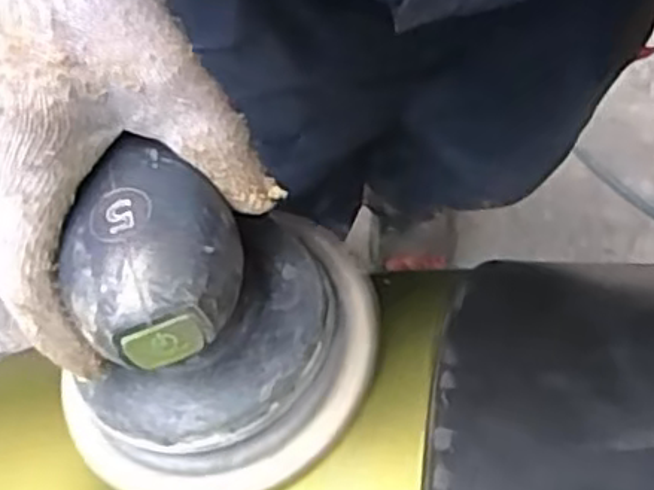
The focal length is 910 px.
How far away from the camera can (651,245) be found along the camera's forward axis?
1.403m

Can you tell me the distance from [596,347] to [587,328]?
1.3 centimetres

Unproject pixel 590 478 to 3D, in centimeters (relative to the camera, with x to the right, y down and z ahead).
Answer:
(10.0, 8.8, 34.7)

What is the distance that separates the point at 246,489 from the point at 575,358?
0.152 meters

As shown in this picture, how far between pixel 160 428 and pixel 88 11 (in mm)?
165

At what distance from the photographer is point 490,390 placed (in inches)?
15.14

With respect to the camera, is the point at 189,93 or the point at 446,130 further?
the point at 446,130

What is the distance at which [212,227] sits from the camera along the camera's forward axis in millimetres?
336

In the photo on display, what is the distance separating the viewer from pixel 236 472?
384 mm

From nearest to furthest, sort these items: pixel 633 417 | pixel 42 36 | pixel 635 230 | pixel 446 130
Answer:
pixel 42 36 → pixel 633 417 → pixel 446 130 → pixel 635 230

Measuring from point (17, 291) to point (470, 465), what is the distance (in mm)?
187

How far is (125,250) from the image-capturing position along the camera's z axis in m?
0.324

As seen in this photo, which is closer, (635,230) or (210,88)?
(210,88)

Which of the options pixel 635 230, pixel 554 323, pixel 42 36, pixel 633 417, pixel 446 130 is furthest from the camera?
pixel 635 230

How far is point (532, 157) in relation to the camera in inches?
30.41

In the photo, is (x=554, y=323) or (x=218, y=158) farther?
(x=554, y=323)

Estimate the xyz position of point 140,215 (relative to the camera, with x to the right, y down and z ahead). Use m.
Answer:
(-0.068, -0.011, 0.331)

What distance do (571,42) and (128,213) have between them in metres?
0.353

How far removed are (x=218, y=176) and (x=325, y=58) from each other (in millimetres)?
274

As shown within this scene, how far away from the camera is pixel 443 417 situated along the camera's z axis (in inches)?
15.09

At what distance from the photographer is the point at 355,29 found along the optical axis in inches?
22.71

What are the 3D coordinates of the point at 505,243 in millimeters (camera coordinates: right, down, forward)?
(280, -2, 1443)

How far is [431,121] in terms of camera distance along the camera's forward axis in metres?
0.715
